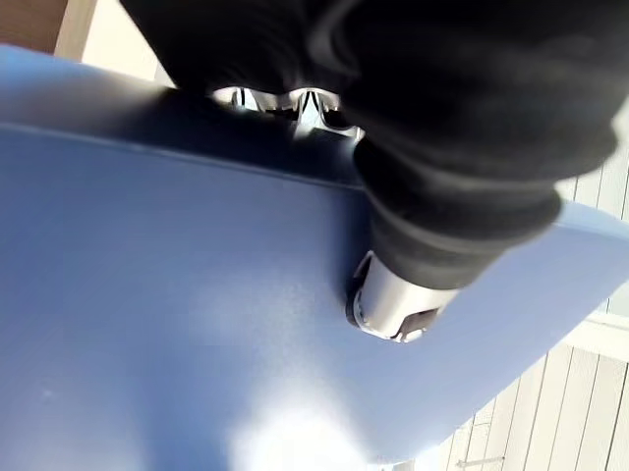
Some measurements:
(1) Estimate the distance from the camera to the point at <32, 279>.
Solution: 7.5 cm
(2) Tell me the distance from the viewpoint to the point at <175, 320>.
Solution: 9.4 cm
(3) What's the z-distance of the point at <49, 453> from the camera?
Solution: 12.4 cm
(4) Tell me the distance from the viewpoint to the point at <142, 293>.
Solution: 8.5 cm
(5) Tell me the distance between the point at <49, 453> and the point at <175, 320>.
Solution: 10.0 cm
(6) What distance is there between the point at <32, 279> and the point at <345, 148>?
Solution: 9.5 cm
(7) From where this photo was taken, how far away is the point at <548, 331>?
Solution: 17.7 cm
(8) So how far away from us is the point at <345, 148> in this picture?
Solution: 10.2 cm
